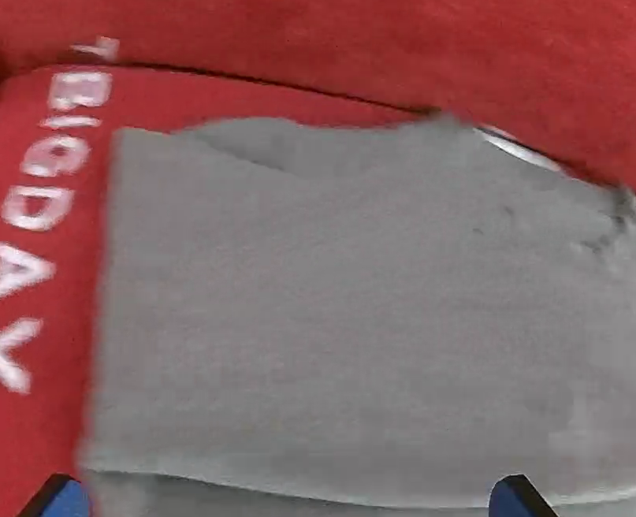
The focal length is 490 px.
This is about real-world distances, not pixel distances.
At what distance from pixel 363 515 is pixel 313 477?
24 millimetres

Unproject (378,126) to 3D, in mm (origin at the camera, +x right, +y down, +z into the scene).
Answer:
(35, -76, 270)

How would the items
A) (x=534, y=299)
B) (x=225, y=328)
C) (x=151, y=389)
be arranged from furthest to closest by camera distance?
(x=534, y=299) → (x=225, y=328) → (x=151, y=389)

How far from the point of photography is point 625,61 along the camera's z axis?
0.202 metres

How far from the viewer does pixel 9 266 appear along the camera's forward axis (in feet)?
0.626

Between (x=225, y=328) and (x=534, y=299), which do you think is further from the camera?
(x=534, y=299)

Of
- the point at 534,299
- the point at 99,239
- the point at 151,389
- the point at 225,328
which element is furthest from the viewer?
the point at 534,299

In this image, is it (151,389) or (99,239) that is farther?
(99,239)

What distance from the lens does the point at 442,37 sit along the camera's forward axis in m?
0.218

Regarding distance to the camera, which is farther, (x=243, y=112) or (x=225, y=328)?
(x=243, y=112)

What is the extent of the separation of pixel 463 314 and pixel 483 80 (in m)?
0.125

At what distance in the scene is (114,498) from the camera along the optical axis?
0.453 ft

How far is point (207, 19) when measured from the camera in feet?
0.733

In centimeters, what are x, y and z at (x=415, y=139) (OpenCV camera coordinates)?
(5.4, -6.7, 26.2)

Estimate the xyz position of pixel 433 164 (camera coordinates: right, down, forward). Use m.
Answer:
(0.062, -0.052, 0.258)

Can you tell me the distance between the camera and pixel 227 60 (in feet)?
0.822

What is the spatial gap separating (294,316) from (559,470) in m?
0.138

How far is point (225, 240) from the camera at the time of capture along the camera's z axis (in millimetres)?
202

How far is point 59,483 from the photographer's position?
88 mm

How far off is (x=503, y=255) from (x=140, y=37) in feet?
0.738

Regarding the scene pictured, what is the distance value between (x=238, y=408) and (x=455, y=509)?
9.4cm

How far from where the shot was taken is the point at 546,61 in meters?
0.216

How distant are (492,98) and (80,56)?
237 millimetres
